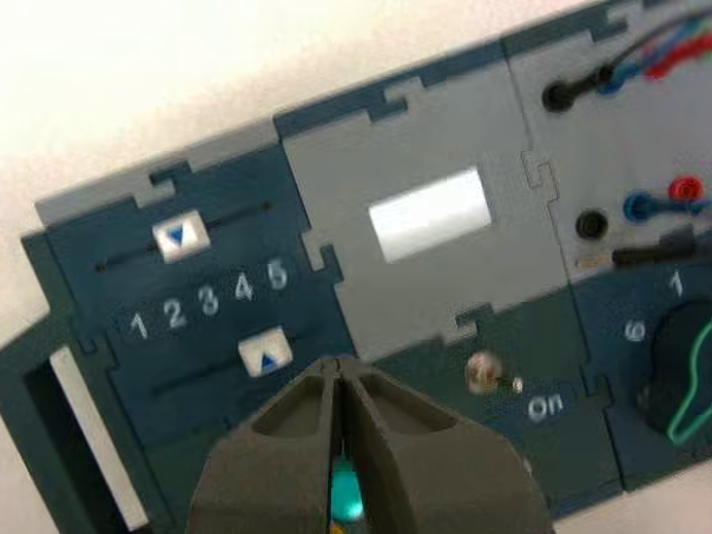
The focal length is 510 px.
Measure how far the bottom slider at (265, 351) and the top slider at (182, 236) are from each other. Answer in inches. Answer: It comes to 2.2 in.
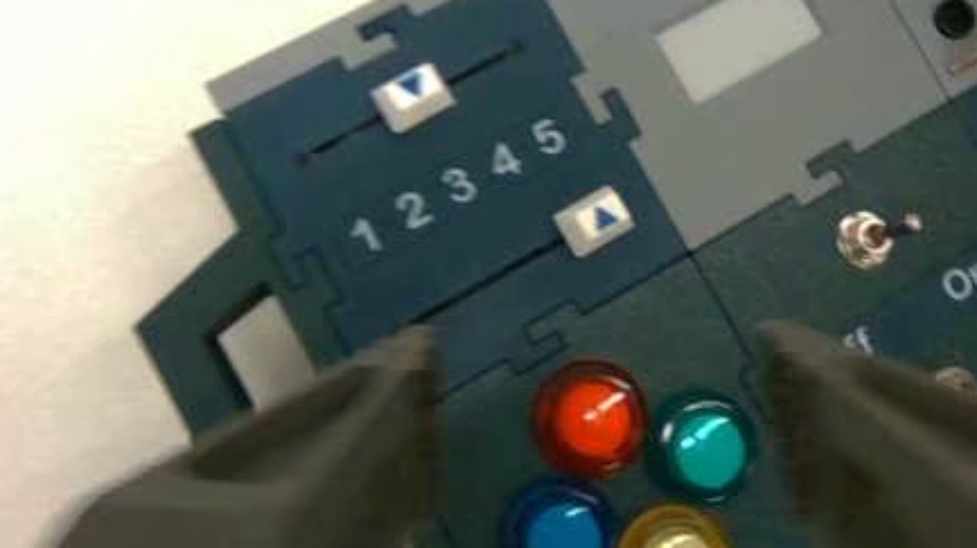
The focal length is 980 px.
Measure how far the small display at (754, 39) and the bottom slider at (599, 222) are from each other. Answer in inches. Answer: It comes to 3.2 in.
